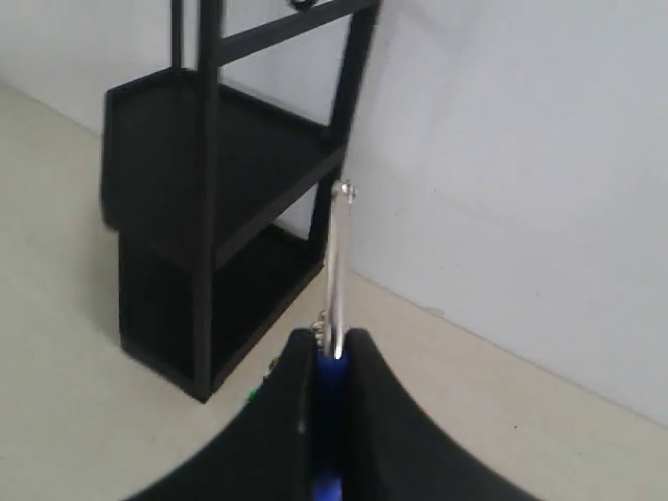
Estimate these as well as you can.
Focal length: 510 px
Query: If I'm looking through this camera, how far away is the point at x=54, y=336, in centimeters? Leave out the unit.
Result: 51.5
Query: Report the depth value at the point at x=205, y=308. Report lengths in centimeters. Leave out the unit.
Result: 40.4
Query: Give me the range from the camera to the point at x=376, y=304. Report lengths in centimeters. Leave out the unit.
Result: 61.0
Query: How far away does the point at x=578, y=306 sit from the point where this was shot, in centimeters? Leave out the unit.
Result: 50.0
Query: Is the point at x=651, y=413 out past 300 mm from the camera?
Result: Yes
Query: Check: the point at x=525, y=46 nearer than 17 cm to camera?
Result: No
